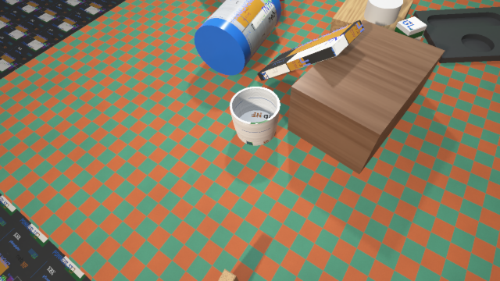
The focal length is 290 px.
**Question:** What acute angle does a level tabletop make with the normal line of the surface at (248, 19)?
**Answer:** ~51°

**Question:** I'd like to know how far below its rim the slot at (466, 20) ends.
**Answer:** ~0.7 centimeters

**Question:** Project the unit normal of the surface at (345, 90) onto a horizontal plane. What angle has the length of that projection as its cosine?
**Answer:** ~90°

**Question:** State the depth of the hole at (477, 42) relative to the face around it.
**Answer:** ~0.7 centimeters

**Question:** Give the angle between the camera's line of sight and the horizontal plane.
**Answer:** ~55°

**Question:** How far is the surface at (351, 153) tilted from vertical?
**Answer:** ~0°

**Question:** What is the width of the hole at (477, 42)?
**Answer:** ~3.8 centimeters

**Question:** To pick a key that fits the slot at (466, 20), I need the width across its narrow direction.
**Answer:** ~3.2 centimeters

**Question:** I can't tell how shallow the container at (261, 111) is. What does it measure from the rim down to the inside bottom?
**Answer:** ~3.3 centimeters

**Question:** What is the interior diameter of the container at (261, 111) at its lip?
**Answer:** ~4.6 centimeters

